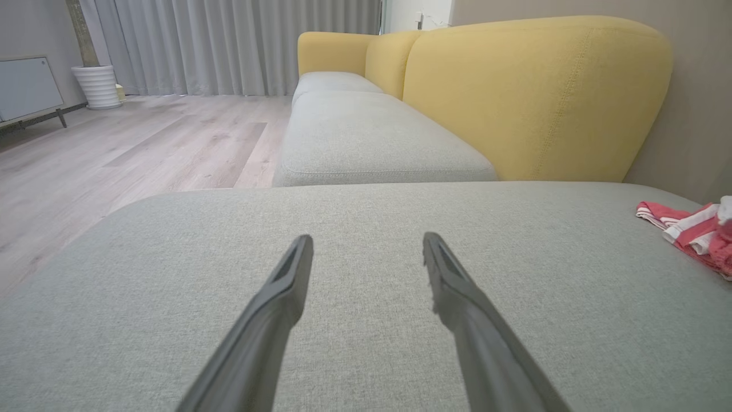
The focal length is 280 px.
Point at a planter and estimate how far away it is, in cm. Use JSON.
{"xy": [95, 78], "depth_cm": 237.5}
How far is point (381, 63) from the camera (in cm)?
196.3
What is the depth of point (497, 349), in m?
0.062
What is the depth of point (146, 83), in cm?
312.7
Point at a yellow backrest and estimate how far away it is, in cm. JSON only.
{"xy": [545, 87], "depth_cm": 60.9}
